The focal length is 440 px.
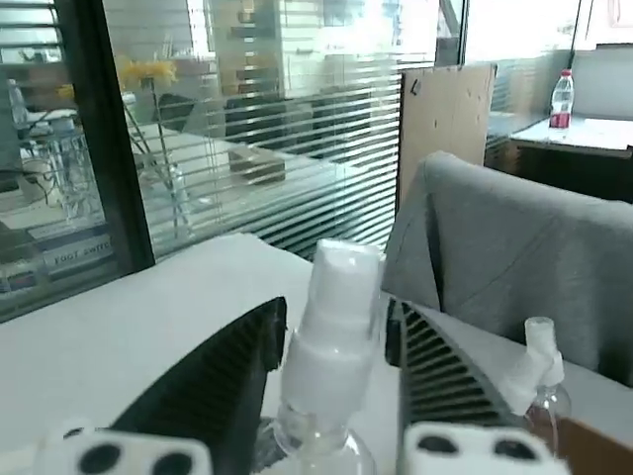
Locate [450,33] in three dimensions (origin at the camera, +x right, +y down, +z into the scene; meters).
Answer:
(0.325, -0.537, 1.176)

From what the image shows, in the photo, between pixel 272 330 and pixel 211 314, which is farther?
pixel 211 314

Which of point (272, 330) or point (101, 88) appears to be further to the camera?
point (101, 88)

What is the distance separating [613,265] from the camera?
407mm

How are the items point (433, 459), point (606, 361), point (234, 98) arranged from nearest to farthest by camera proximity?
1. point (433, 459)
2. point (606, 361)
3. point (234, 98)

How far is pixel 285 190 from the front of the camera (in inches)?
36.72

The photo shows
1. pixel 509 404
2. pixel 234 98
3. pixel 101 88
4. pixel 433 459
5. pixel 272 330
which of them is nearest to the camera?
pixel 433 459

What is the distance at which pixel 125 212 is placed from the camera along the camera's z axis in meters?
0.671

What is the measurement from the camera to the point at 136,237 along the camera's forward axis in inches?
26.97

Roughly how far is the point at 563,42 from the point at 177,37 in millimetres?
1551

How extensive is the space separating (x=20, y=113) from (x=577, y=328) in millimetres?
700

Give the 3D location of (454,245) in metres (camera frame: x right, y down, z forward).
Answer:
(0.157, 0.010, 0.546)

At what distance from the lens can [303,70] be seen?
875 mm

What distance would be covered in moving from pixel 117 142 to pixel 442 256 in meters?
0.478

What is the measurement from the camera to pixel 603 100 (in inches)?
69.62

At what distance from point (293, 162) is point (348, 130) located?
17.1cm

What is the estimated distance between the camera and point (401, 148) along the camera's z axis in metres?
1.043

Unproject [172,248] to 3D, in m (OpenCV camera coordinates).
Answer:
(-0.266, 0.019, 0.773)

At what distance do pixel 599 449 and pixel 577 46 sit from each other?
1883 mm

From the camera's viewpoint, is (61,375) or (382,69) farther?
(382,69)

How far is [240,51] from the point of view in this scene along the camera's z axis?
2.508ft

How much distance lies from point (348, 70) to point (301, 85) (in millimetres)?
136

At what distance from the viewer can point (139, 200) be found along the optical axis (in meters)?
0.673
